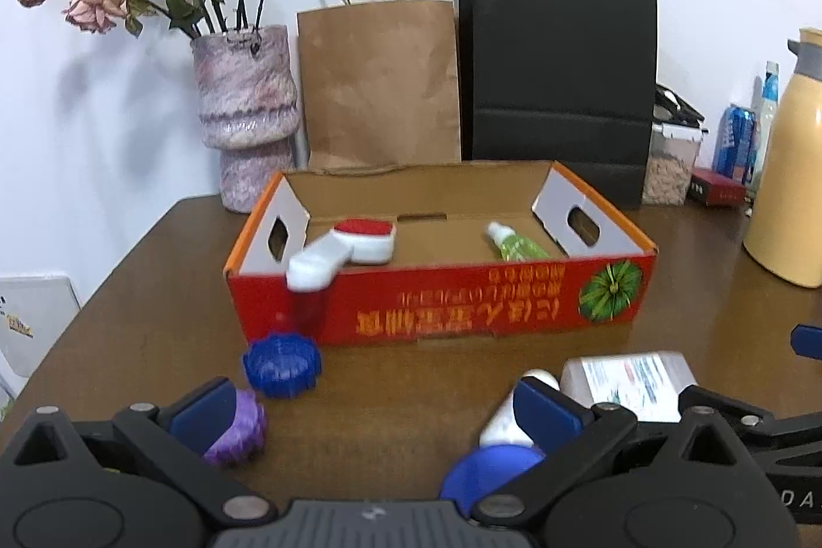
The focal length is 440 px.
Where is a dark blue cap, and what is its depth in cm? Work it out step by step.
Position in the image: (282, 364)
Opposite edges: (243, 366), (321, 366)
Apparent size = 321 - 243 = 78 px
Physical size ≈ 5.3 cm
Depth = focal length · physical size / apparent size = 440 · 5.3 / 78 = 29.9 cm
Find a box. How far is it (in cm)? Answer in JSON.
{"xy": [447, 282], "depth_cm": 29.2}
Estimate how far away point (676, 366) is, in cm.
22.0
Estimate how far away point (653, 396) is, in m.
0.205
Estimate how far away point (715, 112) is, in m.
0.556
